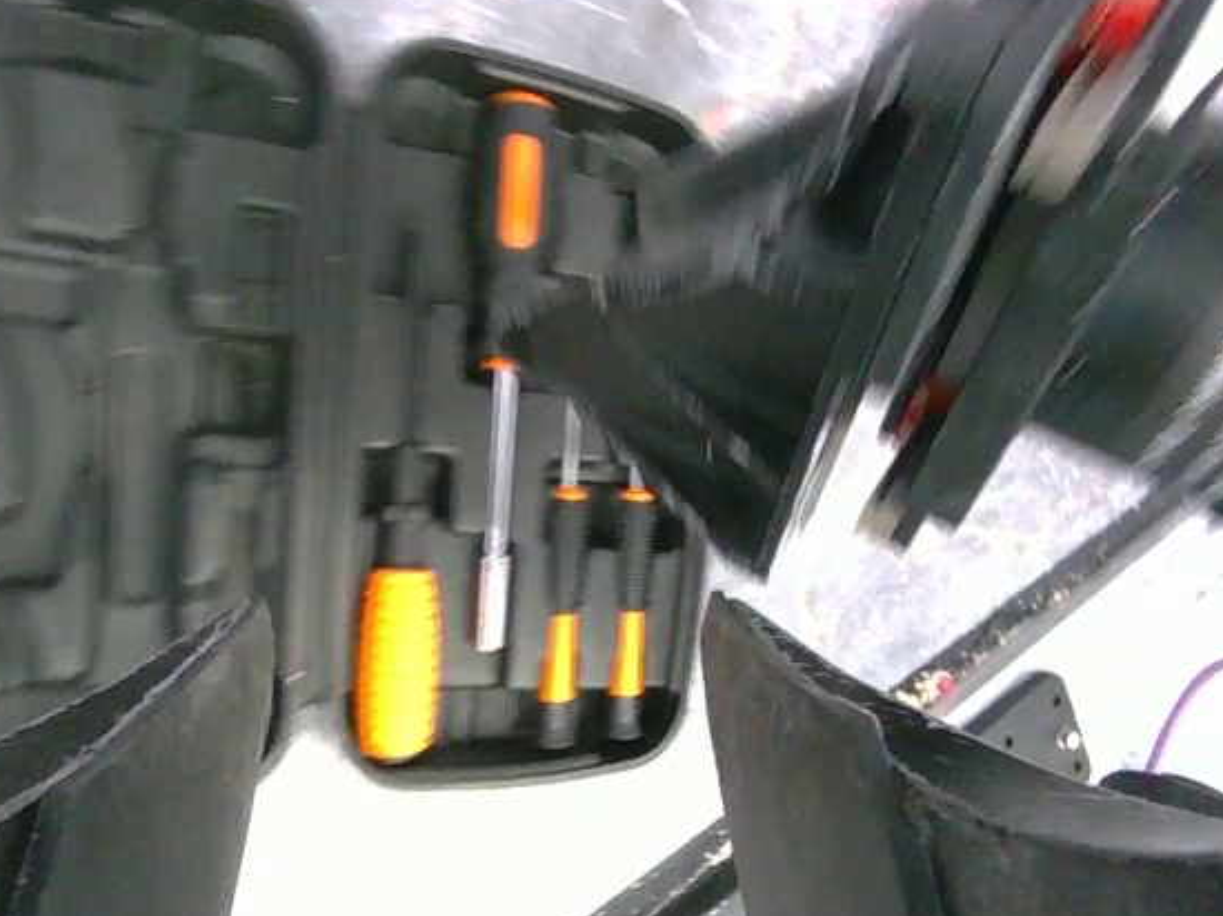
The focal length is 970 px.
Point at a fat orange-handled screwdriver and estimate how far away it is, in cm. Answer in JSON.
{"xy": [403, 641], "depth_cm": 32.2}
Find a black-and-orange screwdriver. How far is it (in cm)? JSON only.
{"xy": [565, 501], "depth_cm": 34.7}
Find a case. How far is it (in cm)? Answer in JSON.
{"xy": [94, 347], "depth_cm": 28.6}
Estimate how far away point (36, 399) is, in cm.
27.7
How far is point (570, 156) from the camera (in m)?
0.348
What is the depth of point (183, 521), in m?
0.305
